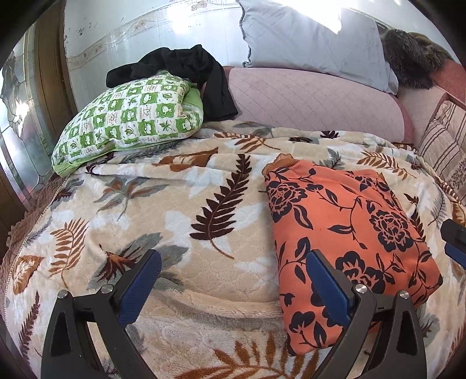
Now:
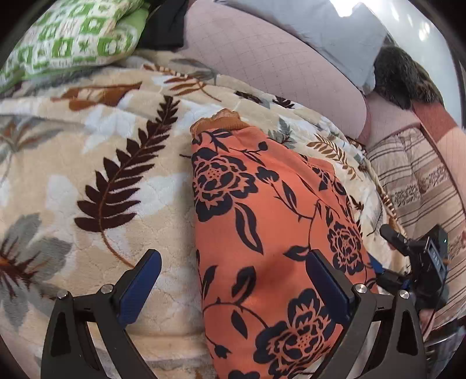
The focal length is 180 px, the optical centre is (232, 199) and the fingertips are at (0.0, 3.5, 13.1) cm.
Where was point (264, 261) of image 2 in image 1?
[314, 233]
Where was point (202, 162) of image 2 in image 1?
[272, 189]
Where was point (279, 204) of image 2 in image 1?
[323, 201]
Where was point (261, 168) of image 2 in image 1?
[310, 184]
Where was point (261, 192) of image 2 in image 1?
[310, 197]
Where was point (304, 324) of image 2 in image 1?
[352, 278]
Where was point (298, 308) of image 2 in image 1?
[345, 264]
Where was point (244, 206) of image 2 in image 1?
[299, 206]
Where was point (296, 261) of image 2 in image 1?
[340, 233]
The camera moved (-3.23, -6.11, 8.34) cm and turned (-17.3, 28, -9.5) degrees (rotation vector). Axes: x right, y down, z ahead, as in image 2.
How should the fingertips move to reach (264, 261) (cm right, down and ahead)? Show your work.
Same point in image 1: (314, 233)
Lens distortion: small
With the camera's turn undone = (314, 233) rotated by (17.3, -28, 9.5) degrees = (219, 182)
Disparity in y = 182 - 261 = -79 px
Pixels from centre = 182 - 199 = -17 px
Depth = (focal length * move down - pixels from centre * move ahead) / disparity = (180 * (-6.11) - (-17) * 8.34) / (-79) = (-1099.8 - (-141.78)) / (-79) = -958.02 / (-79) = 12.1 cm
Right of the camera ~ 2.3 cm
Down from the camera ~ 4.4 cm
From the fingertips = (right, down, depth) - fingertips = (2.3, 4.4, 12.1) - (0.0, 3.5, 13.1) = (2.3, 0.9, -1.0) cm
Between the fingers? maybe
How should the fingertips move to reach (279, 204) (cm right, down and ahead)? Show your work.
Same point in image 1: (323, 201)
Lens distortion: too large to triangulate
Depth ~ 15.8 cm
Right of the camera = (x - centre x) * depth / focal length = (279 - 232) * 15.8 / 180 = 4.1 cm
Down from the camera = (y - centre y) * depth / focal length = (204 - 199) * 15.8 / 180 = 0.4 cm
From the fingertips = (right, down, depth) - fingertips = (4.1, 0.4, 15.8) - (0.0, 3.5, 13.1) = (4.1, -3.1, 2.7) cm
Between the fingers? no
